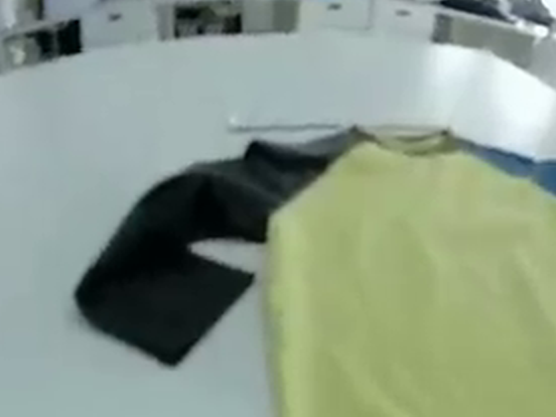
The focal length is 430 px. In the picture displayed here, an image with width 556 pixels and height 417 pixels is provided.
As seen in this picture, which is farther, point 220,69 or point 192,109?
point 220,69

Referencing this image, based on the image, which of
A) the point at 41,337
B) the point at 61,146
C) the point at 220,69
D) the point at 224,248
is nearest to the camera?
the point at 41,337

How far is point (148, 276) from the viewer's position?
0.920 feet

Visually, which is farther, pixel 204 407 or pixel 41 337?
pixel 41 337

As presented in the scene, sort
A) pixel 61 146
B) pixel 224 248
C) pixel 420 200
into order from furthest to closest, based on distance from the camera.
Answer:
pixel 61 146, pixel 420 200, pixel 224 248

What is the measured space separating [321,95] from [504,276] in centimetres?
40.0

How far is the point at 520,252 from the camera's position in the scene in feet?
1.01

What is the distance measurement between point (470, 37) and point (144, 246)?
10.189 ft

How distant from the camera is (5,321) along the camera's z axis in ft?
0.82

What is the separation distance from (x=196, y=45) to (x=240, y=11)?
3.96m

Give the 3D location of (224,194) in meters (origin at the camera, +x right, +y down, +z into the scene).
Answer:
(-0.043, -0.012, 0.342)

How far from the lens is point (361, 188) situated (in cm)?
37.7

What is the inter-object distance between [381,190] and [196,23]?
4.51 metres

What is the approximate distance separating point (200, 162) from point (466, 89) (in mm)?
529

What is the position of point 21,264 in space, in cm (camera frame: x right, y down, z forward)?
(-21.0, 3.2, 30.0)

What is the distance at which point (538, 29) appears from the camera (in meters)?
2.33

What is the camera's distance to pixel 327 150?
1.410 feet

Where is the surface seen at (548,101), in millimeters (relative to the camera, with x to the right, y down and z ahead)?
(542, -253, 748)

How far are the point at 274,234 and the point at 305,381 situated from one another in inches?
5.07

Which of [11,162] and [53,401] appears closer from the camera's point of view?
[53,401]

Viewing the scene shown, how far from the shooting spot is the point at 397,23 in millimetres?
2288

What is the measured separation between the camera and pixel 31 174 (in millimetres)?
427

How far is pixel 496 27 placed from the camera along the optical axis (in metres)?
2.51
